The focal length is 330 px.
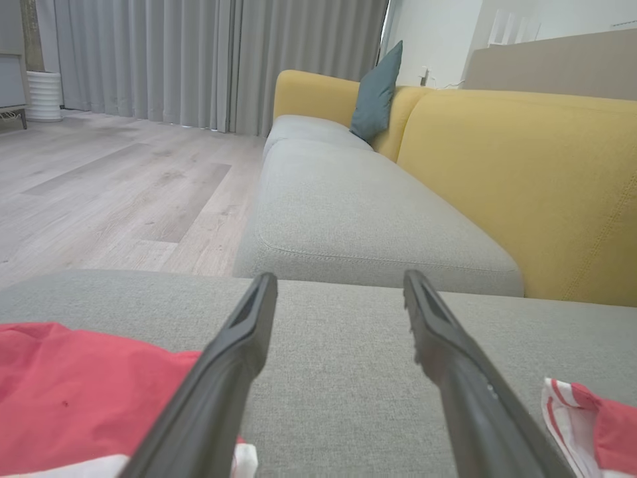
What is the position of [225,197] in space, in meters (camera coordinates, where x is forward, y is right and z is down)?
(1.672, -0.462, -0.207)

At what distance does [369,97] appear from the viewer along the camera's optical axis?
1.819m

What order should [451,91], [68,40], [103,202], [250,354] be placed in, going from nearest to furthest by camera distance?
[250,354] < [451,91] < [103,202] < [68,40]

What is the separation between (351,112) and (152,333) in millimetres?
2601

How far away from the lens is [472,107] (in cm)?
100.4

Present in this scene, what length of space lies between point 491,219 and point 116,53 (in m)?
3.645

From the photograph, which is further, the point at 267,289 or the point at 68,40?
the point at 68,40

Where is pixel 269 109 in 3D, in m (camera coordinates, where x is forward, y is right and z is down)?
(3.432, -0.503, -1.327)

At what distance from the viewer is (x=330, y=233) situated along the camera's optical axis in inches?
23.02

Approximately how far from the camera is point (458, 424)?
0.059 meters

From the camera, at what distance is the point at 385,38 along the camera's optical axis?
10.355 feet

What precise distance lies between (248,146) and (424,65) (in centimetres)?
157.2

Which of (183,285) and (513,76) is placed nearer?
(183,285)

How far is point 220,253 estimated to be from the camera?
114.5cm

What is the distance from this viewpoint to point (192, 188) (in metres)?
1.721

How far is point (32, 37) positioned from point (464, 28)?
3.022 metres

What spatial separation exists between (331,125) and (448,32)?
85.8 cm

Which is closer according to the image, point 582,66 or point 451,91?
point 582,66

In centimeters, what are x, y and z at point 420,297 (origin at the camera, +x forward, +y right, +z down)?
(8.5, 2.7, 1.6)

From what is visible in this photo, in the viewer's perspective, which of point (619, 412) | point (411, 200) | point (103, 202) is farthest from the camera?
point (103, 202)

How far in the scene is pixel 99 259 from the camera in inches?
39.61

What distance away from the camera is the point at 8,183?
1.426m

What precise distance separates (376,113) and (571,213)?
51.39 inches
